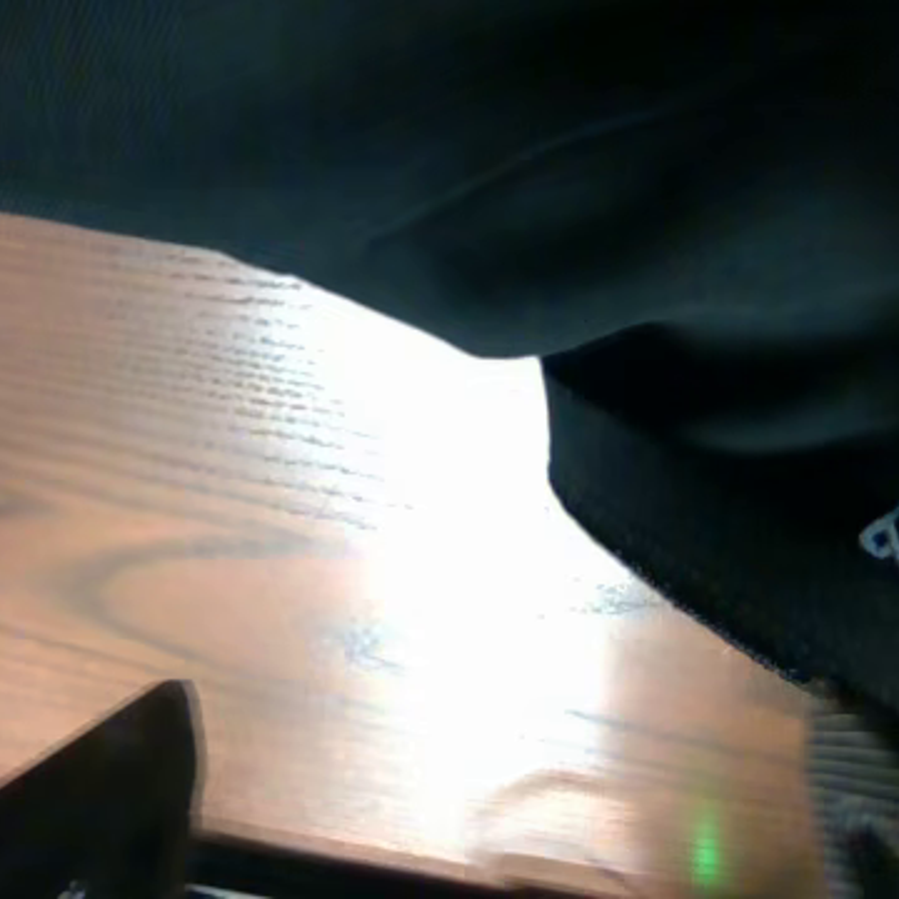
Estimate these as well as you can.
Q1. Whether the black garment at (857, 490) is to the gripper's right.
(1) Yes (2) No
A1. 1

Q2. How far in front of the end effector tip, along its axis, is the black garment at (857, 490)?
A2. 3.1cm.

